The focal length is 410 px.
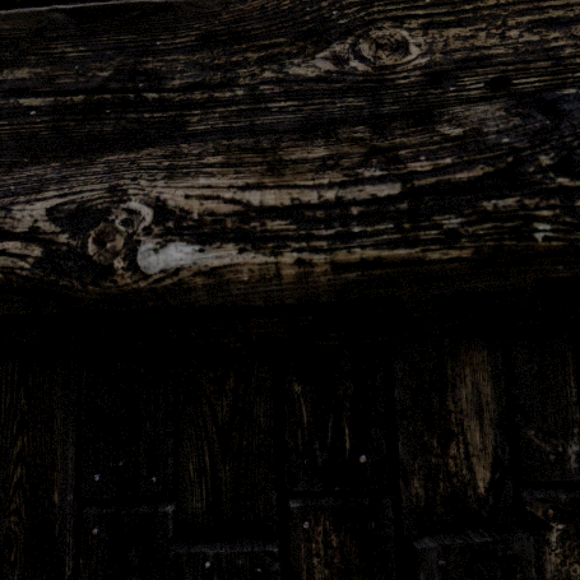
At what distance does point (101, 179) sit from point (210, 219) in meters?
0.28

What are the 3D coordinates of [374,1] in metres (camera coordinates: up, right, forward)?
(0.66, 0.19, 0.91)

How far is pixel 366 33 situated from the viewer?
91 cm

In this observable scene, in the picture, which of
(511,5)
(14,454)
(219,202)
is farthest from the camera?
(14,454)

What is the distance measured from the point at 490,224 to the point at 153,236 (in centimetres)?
63

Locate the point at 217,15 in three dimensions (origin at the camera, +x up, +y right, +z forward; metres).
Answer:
(0.65, -0.17, 0.95)

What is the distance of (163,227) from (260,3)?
601 mm

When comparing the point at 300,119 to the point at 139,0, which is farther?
the point at 139,0

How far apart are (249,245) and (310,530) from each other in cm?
60

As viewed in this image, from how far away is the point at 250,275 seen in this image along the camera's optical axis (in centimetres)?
78

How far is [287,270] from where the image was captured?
77 centimetres

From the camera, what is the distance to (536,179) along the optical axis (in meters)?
0.72

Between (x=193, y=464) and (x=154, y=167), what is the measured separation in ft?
2.13

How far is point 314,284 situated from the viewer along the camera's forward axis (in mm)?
773

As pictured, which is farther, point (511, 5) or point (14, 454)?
point (14, 454)

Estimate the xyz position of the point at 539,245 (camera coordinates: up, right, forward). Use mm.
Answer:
(80, 442, 723)

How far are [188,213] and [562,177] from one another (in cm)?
69

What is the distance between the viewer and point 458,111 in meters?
0.84

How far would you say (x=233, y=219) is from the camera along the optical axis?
778 mm

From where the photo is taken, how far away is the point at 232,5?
3.12 feet

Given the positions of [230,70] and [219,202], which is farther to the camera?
[230,70]

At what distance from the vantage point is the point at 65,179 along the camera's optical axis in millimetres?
884

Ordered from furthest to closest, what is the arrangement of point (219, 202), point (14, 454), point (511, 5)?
point (14, 454) → point (511, 5) → point (219, 202)
